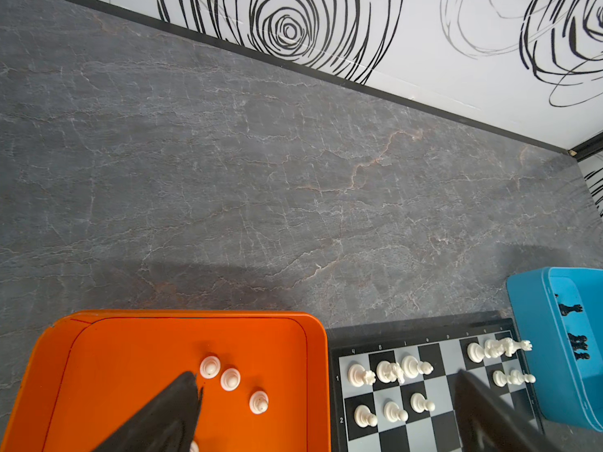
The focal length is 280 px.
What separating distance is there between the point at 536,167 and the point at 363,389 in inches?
22.42

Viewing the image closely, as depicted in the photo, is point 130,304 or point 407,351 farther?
point 407,351

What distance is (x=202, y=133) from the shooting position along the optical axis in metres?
0.315

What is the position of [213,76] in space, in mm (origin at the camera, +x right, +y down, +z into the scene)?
(-105, -170, 346)

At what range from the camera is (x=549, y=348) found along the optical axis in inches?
12.75

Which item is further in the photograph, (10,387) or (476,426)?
(10,387)

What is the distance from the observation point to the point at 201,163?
303 millimetres

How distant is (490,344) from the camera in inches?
12.23

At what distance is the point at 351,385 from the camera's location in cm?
25.4

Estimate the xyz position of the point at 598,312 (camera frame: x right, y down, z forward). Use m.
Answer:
(0.490, 0.134, 0.405)

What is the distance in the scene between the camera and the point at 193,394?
94 millimetres

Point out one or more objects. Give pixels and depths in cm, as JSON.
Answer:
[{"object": "board", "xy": [405, 445], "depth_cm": 25.0}, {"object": "orange tray", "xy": [316, 360], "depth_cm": 23.5}]

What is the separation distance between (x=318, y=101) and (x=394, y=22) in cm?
15.4

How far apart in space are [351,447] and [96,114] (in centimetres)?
37.5

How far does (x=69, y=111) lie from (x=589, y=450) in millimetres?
720

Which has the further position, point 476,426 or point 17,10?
point 17,10

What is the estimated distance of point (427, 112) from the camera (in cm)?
46.9

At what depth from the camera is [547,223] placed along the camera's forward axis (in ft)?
1.554
